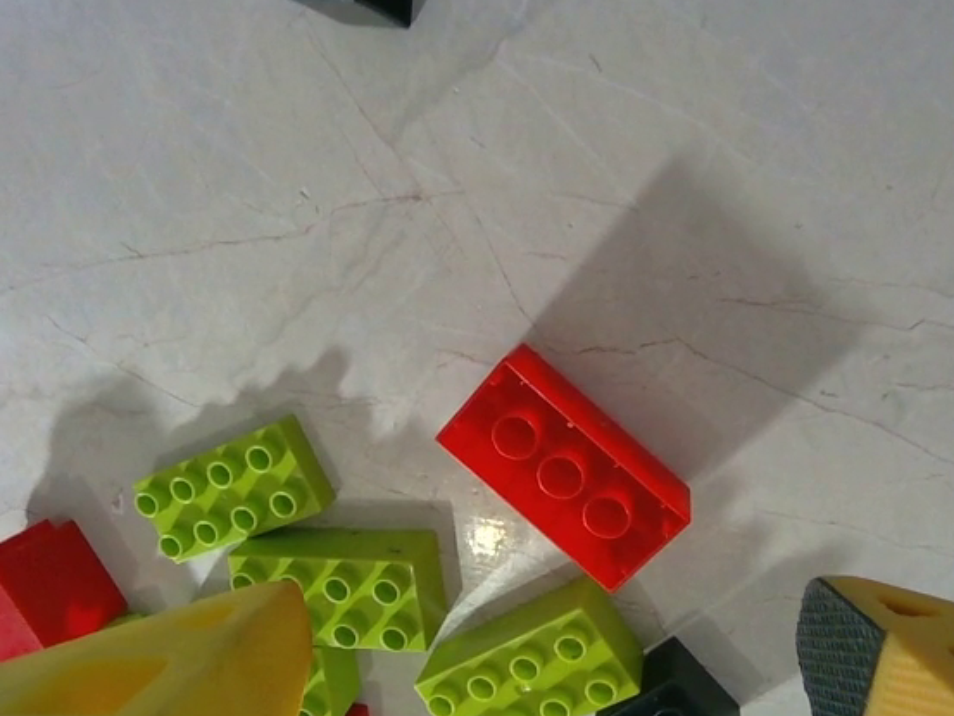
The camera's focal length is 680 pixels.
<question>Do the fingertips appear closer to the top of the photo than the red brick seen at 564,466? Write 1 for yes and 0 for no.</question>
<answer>0</answer>
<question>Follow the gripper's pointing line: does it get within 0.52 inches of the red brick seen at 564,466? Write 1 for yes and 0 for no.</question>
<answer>0</answer>
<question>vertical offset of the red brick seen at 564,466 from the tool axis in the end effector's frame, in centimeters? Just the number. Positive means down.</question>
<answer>3.2</answer>
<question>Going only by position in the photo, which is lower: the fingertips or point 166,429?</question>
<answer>the fingertips</answer>
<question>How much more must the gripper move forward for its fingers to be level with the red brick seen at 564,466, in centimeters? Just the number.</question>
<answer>8.2</answer>
